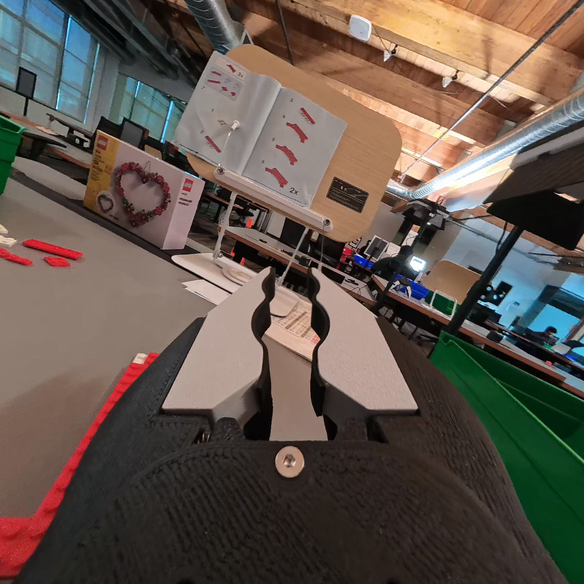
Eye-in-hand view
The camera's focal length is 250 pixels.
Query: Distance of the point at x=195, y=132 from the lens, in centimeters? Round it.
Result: Around 40 centimeters.
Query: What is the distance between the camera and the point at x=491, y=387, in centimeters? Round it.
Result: The depth is 21 centimeters.
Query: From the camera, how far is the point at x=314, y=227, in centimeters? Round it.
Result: Depth: 42 centimeters.
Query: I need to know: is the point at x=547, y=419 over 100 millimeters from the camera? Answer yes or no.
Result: Yes
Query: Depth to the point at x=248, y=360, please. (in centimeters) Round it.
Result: About 8 centimeters.
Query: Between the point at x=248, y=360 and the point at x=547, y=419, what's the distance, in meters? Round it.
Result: 0.45 meters
